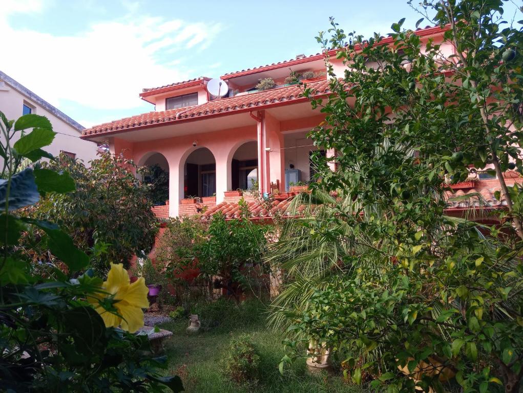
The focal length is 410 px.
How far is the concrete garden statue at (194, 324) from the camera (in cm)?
782.4
